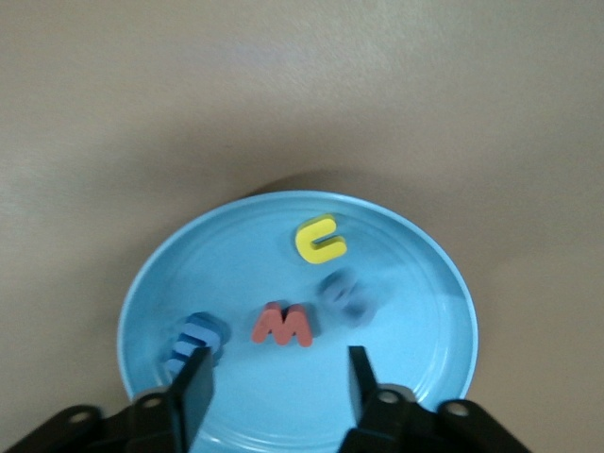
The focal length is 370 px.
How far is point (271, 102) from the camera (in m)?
0.18
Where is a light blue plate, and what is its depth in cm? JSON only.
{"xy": [281, 396], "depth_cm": 23.5}
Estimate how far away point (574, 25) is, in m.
0.17
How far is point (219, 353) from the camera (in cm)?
22.2
